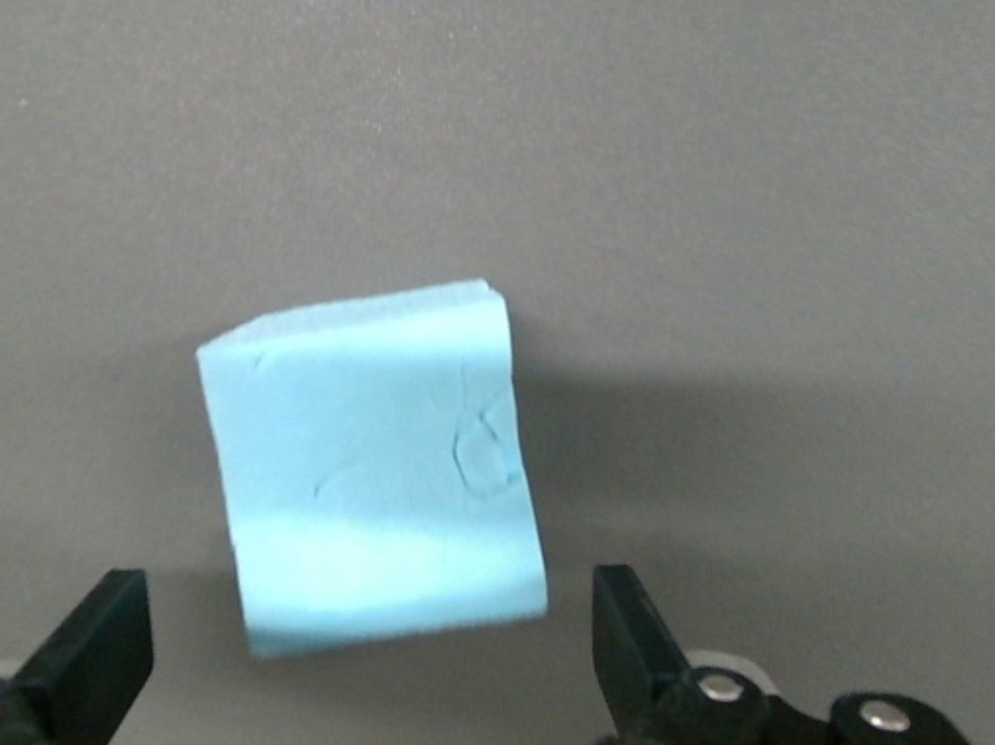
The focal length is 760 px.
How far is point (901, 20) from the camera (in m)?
0.188
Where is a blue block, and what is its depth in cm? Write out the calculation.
Pixel: (362, 414)
Edge pixels: (225, 492), (518, 446)
Span in the image = √((518 - 225)² + (492 - 446)²) = 297 px
Real span ≈ 5.5 cm
Depth = focal length × real span / span in the image = 760 × 5.5 / 297 = 14.1 cm
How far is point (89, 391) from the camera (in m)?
0.201
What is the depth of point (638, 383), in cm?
19.9
